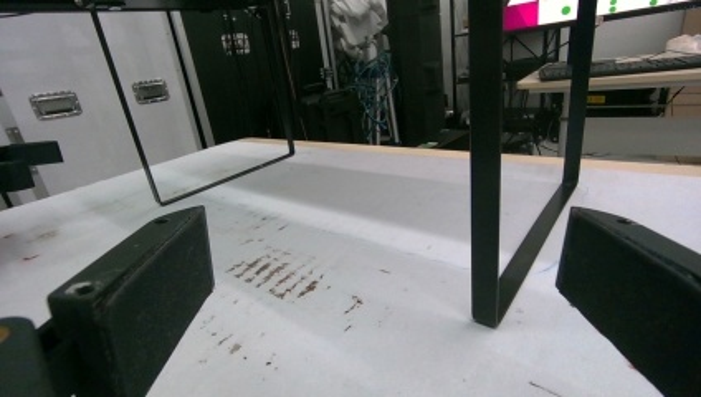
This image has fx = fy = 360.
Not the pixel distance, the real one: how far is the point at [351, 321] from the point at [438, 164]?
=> Close to 25.8 centimeters.
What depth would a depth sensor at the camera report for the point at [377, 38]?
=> 248.8 centimeters.
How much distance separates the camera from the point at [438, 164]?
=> Roughly 40.2 centimeters.
